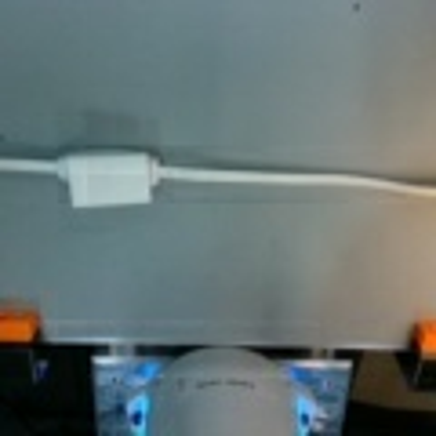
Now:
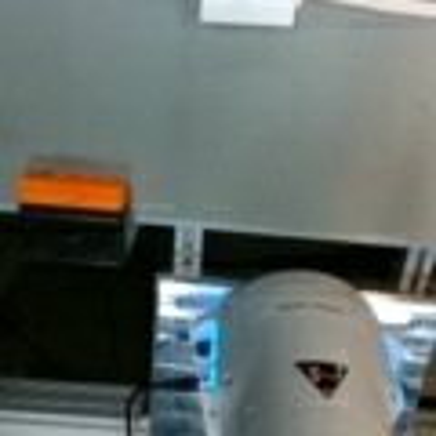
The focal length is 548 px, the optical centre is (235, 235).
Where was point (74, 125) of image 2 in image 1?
out of view
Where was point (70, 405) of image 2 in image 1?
out of view
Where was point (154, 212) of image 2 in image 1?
[63, 334]
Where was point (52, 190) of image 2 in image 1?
out of view
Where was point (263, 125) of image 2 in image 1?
[145, 263]
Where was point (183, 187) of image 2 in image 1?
[85, 313]
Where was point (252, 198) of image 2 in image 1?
[145, 318]
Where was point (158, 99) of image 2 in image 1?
[54, 249]
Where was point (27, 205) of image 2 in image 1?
out of view
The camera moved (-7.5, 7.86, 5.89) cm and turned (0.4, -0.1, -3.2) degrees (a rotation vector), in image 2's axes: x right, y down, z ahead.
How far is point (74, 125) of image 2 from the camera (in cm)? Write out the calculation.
In image 1: out of view, so can't triangulate
Depth by eye ≈ 30.5 cm
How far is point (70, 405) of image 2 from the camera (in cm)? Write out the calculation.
In image 1: out of view, so can't triangulate
Depth by eye ≈ 60.4 cm
